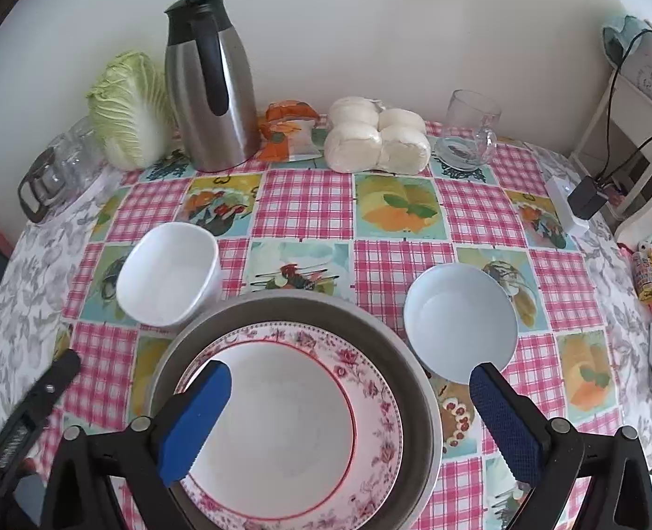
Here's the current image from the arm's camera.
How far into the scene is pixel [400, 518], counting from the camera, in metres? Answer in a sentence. That's 0.134 metres.
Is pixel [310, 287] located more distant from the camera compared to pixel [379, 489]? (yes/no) Yes
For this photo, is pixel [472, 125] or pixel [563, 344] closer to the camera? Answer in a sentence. Pixel [563, 344] is closest.
